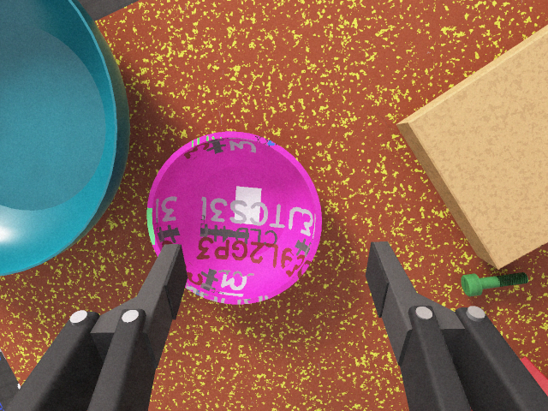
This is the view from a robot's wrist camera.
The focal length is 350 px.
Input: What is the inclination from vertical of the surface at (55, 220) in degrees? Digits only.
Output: 58
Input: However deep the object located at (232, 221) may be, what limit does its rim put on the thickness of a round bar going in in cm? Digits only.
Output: 8
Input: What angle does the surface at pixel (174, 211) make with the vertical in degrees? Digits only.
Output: 45
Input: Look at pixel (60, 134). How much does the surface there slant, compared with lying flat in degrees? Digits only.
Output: 0
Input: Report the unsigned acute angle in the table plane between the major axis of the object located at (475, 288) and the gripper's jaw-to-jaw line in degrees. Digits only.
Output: 10
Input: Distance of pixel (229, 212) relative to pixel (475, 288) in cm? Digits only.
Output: 13
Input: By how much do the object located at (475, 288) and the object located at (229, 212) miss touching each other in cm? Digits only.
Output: 8
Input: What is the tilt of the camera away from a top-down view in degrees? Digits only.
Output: 11
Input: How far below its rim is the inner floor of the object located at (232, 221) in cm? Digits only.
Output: 2
